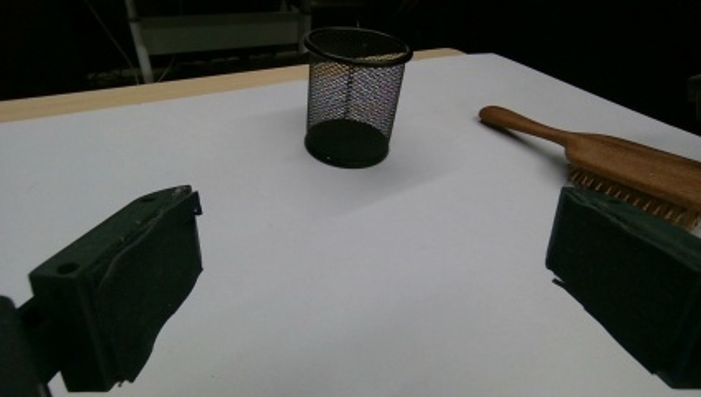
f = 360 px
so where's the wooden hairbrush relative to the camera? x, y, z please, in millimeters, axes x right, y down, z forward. (254, -18, 303)
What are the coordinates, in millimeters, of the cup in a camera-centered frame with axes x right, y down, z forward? (17, -134, 317)
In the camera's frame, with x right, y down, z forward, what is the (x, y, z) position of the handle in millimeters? (169, -94, 408)
